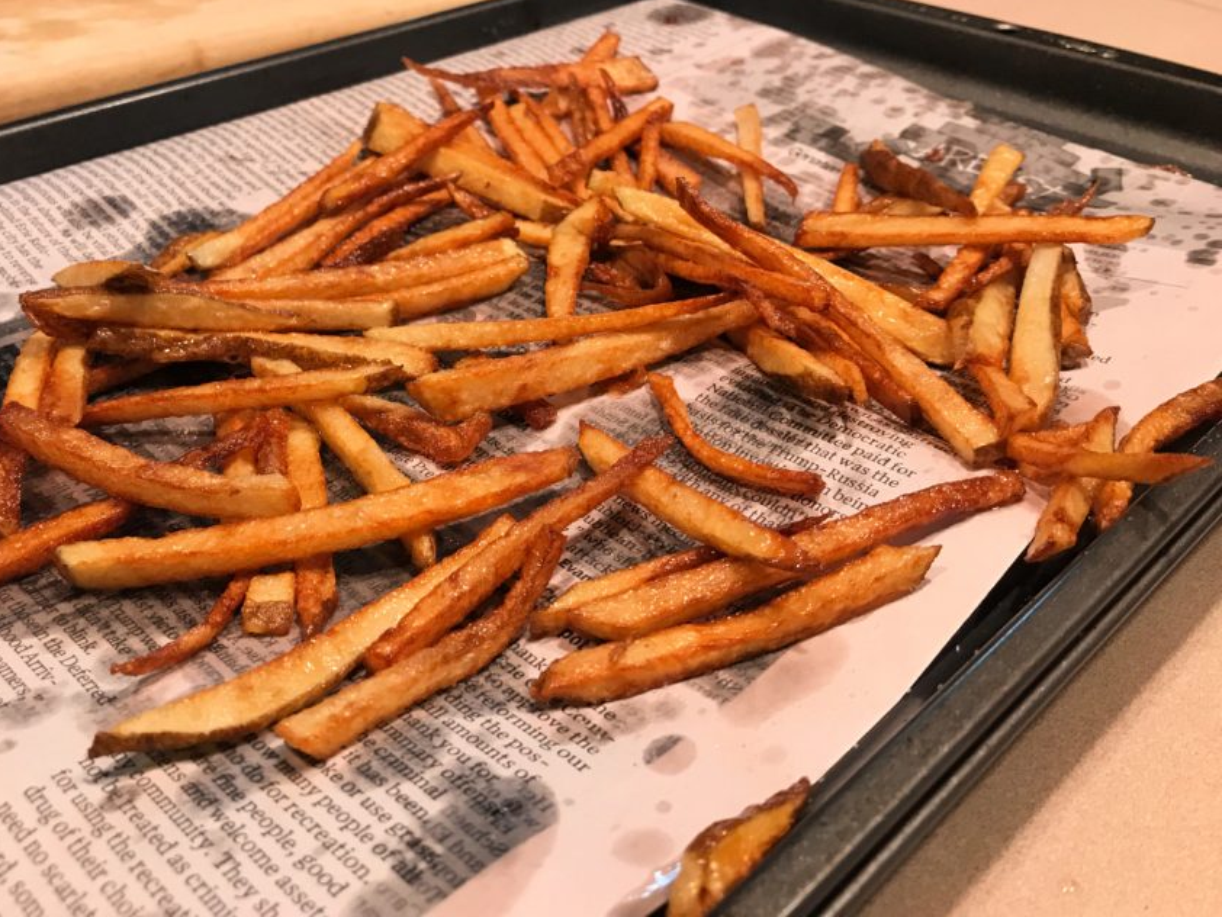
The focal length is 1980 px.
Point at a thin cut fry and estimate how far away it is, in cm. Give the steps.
Pixel: (736, 631)
Edges: (537, 697), (935, 554)
Apparent size = √((935 − 537)² + (697 − 554)²) = 423 px
Real size ≈ 8.4 cm
Depth = focal length × real size ÷ apparent size = 1980 × 8.4 ÷ 423 = 39.3 cm
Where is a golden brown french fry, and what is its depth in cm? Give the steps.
Pixel: (309, 525)
Edges: (68, 579), (573, 467)
Apparent size = √((573 − 68)² + (579 − 467)²) = 517 px
Real size ≈ 10.7 cm
Depth = focal length × real size ÷ apparent size = 1980 × 10.7 ÷ 517 = 41.0 cm
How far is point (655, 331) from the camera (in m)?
0.485
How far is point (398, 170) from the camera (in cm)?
55.5
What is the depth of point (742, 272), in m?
0.490
